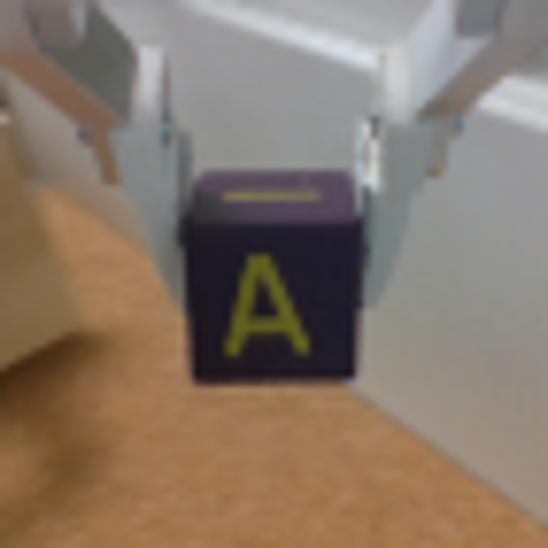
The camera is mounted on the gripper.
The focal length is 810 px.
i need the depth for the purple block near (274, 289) 19.0cm
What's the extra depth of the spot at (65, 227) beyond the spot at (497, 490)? 26.2cm
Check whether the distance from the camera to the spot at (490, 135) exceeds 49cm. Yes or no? No
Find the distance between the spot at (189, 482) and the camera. 45.7cm
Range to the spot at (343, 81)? 38.0cm
